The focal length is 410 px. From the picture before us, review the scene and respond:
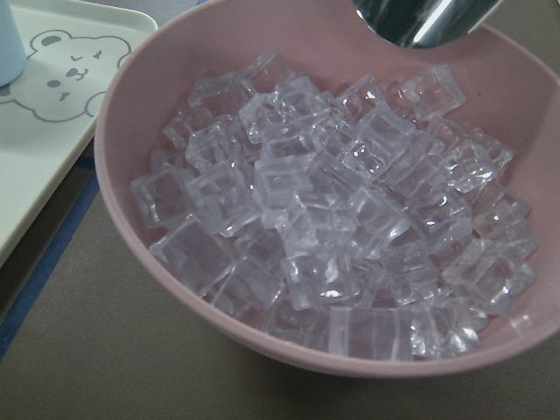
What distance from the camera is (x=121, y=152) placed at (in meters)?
0.159

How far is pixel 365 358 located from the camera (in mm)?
136

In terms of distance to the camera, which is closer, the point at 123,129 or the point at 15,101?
the point at 123,129

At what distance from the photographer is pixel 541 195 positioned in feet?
0.604

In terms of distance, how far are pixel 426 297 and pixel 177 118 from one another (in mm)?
138

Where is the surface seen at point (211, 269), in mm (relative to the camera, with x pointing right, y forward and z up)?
(-25, 150, -21)

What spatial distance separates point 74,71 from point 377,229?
10.45 inches

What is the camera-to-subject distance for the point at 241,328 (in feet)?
0.372

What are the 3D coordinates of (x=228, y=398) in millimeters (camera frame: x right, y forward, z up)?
(-24, 190, -87)

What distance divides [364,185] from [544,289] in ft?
0.264

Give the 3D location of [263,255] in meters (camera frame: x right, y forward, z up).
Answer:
(-0.007, 0.166, -0.018)

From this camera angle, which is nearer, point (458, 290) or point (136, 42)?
point (458, 290)

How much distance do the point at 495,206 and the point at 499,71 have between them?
0.073 metres

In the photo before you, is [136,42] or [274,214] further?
[136,42]

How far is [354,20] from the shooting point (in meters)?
0.228

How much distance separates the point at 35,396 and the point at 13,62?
23.4cm

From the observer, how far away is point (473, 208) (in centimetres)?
19.4

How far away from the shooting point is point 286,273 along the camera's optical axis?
0.513 ft

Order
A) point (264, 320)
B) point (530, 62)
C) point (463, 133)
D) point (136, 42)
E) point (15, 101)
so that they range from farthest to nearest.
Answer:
point (136, 42) > point (15, 101) > point (463, 133) > point (530, 62) > point (264, 320)

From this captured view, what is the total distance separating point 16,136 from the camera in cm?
27.0

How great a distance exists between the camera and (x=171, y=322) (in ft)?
0.682

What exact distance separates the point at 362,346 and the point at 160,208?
0.091 metres

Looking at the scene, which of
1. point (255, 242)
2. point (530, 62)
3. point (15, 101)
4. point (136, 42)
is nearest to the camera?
point (255, 242)
